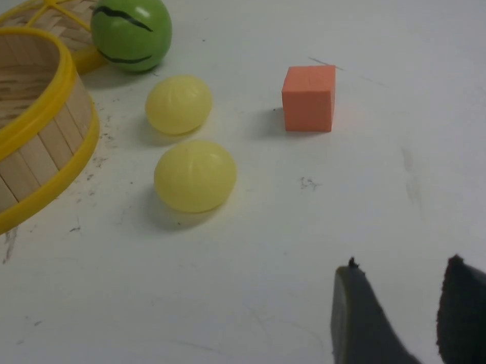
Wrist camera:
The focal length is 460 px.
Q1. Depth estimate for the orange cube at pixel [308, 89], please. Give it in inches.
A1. 12.5 in

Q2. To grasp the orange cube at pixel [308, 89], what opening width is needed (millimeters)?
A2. 35 mm

